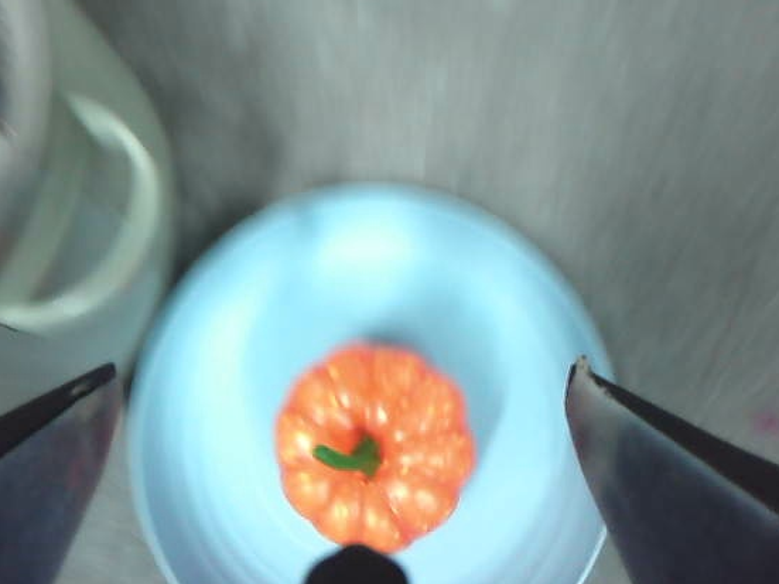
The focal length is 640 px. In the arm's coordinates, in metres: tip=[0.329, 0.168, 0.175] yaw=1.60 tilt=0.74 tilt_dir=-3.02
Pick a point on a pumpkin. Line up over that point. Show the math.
Pumpkin: pixel (373, 446)
Going straight down, the gripper lands at: (366, 433)
Gap right in the image ≈ 0.003 m
Gap up in the image ≈ -0.005 m
Image right, in the arm's axes = (cos(yaw), sin(yaw)) = (cos(1.60), sin(1.60)) = (-0.029, 1.000)
Image up, in the arm's axes = (-sin(yaw), cos(yaw)) = (-1.000, -0.029)
Move = gap right · image right + gap up · image up = 0.003 · (-0.029, 1.000) + (-0.005) · (-1.000, -0.029) = (0.005, 0.003) m
Goal = tip + move = (0.329, 0.168) + (0.005, 0.003) = (0.334, 0.171) m
Distance to move = √(0.005² + 0.003²) = 0.006 m
Lined up before the move (within 0.02 m)? 0.006 < 0.02, so yes
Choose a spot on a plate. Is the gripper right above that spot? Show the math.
Plate: pixel (335, 262)
Going straight down, the gripper lands at: (366, 433)
Gap right in the image ≈ -0.017 m
Gap up in the image ≈ 0.085 m
Image right, in the arm's axes = (cos(yaw), sin(yaw)) = (cos(1.60), sin(1.60)) = (-0.029, 1.000)
Image up, in the arm's axes = (-sin(yaw), cos(yaw)) = (-1.000, -0.029)
Move = gap right · image right + gap up · image up = -0.017 · (-0.029, 1.000) + 0.085 · (-1.000, -0.029) = (-0.085, -0.019) m
Goal = tip + move = (0.329, 0.168) + (-0.085, -0.019) = (0.244, 0.149) m
Distance to move = √((-0.085)² + (-0.019)²) = 0.087 m
Lined up (within 0.02 m)? 0.087 ≥ 0.02, so no
